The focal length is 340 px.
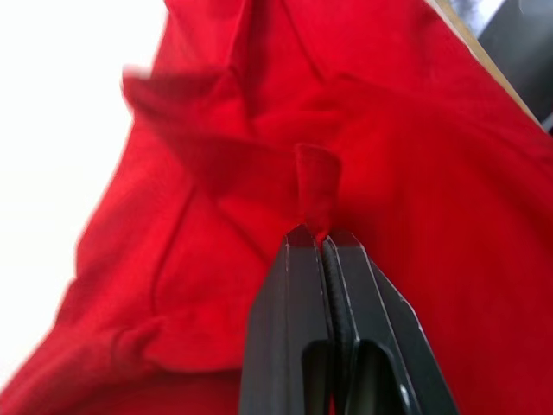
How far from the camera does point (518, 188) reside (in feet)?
0.449

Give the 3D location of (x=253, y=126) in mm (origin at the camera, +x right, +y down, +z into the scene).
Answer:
(-9, -33, 139)

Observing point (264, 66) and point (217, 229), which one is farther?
point (264, 66)

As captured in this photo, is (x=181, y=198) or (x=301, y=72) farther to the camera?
(x=301, y=72)

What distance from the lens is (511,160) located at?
0.141 meters

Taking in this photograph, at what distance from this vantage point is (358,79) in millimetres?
160

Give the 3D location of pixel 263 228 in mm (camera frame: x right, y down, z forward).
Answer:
(-4, 7, 105)

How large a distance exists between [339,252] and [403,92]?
0.114 metres

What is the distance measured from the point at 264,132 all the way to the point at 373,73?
68 mm

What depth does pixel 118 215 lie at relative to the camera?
0.121m

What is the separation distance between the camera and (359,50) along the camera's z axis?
0.569 ft

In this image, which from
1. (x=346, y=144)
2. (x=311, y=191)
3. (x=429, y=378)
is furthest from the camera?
(x=346, y=144)

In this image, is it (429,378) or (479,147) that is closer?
(429,378)

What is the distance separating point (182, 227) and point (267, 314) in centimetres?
5.9

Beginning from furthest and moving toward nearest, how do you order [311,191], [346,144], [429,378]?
1. [346,144]
2. [311,191]
3. [429,378]

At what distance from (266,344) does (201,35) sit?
0.171 metres

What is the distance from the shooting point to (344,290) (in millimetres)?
65

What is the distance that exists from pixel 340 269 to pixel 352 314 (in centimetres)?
1.1

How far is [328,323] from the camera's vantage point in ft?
0.200

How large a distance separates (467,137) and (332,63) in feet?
0.238

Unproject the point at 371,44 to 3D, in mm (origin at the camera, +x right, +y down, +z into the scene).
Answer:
(50, -84, 175)

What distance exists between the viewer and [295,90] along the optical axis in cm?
16.4

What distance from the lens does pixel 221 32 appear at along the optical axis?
0.593 feet
